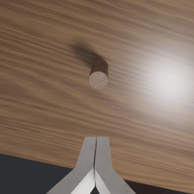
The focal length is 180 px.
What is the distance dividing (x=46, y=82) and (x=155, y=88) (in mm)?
167

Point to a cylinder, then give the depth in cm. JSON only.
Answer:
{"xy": [98, 74], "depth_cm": 20.8}

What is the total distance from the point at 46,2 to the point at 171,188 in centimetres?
41.8

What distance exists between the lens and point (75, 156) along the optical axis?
0.34 metres

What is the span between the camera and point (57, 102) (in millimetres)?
291

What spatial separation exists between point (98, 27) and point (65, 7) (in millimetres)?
47

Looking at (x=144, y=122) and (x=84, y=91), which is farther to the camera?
(x=144, y=122)

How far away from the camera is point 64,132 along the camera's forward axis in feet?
1.05

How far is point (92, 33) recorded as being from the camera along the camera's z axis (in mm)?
238

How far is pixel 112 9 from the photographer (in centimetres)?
22.3

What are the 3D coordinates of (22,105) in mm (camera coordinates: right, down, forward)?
(-121, 14, 298)

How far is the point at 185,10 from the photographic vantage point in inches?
8.55

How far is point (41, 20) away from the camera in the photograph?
0.23 meters

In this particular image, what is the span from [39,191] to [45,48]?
1.63 metres

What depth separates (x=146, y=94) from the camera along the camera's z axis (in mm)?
274

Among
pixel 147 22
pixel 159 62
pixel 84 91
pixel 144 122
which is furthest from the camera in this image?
pixel 144 122

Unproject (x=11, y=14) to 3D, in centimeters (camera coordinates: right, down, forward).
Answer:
(-10.9, -10.6, 23.5)
